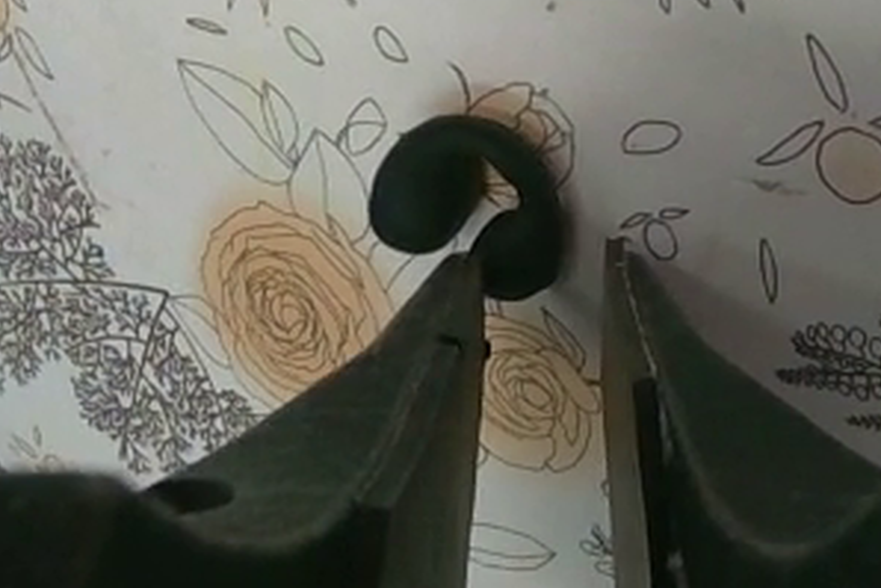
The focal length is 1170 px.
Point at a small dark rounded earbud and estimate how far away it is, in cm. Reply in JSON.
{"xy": [430, 178], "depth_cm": 15.8}
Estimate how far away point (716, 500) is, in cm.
7.1
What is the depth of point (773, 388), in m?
0.149
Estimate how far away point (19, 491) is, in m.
0.035
